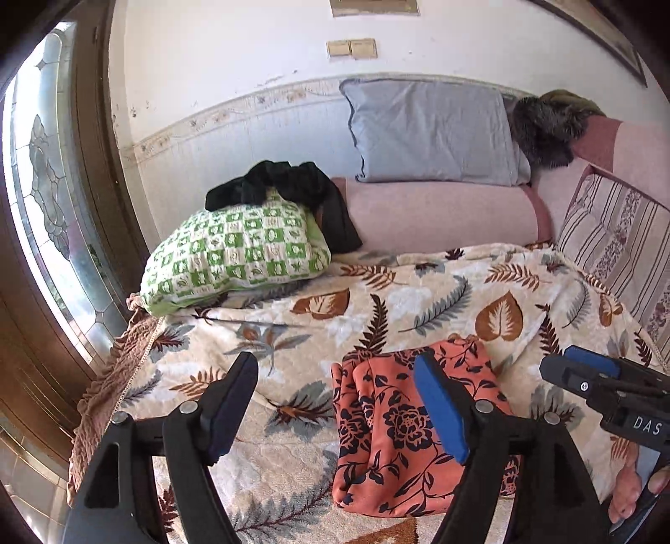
real distance the point at (x=325, y=493) to the point at (x=380, y=111) (mm): 923
viewer distance to the point at (x=410, y=343) (mm): 459
depth difference (the point at (x=380, y=111) farther than the point at (x=438, y=352)) (mm): 277
